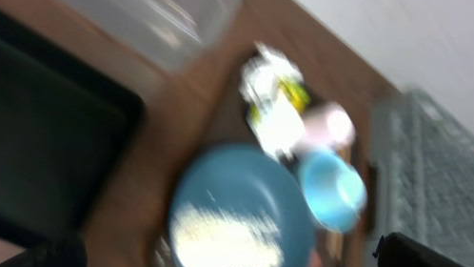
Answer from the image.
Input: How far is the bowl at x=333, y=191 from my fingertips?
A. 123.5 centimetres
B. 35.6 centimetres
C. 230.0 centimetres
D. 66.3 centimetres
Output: B
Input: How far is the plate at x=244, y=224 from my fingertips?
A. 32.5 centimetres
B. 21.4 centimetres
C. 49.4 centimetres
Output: A
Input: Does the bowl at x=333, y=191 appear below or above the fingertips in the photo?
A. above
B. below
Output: A
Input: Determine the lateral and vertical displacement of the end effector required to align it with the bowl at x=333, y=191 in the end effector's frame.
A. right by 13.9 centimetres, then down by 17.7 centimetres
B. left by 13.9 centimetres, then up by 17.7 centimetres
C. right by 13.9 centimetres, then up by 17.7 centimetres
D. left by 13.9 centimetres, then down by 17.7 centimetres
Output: A
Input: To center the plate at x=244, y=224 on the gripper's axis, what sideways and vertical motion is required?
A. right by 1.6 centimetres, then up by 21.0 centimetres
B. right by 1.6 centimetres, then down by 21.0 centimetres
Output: B
